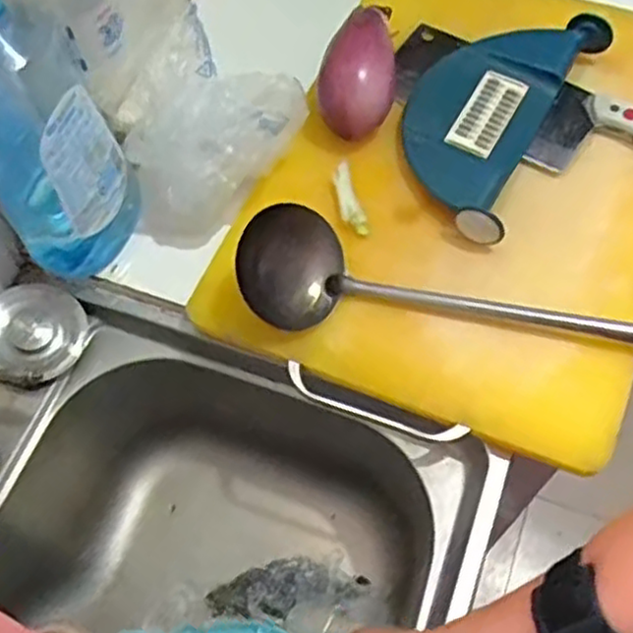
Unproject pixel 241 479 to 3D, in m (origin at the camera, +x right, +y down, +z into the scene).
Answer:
(-0.074, 0.161, 0.707)

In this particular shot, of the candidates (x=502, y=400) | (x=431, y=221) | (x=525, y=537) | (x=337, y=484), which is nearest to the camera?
(x=502, y=400)

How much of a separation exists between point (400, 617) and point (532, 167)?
15.38 inches

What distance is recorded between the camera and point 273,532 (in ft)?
2.25

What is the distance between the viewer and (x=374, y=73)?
1.981 feet

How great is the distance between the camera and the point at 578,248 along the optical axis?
22.53 inches

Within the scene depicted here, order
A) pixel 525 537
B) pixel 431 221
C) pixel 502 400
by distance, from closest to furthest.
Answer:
pixel 502 400, pixel 431 221, pixel 525 537

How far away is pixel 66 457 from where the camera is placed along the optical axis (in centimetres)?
69.7

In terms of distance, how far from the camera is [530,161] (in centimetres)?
60.5

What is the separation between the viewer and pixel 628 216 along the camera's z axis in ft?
1.92

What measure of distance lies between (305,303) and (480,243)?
0.15m

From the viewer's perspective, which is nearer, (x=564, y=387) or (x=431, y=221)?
(x=564, y=387)

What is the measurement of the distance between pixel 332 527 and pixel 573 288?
1.014 feet

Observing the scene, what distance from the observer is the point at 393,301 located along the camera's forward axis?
0.55 metres

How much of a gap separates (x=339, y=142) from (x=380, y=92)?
53 millimetres

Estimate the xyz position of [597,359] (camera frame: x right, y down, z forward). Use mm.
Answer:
(203, 31, 524)

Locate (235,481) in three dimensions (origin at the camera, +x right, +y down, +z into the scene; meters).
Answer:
(-0.080, 0.163, 0.709)

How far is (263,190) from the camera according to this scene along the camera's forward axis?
61.6 cm

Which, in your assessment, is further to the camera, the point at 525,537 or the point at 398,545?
the point at 525,537

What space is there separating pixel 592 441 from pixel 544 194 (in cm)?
20.8

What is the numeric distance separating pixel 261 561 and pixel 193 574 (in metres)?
0.07

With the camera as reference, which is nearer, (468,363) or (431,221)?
(468,363)

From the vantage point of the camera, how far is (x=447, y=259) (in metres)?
0.57
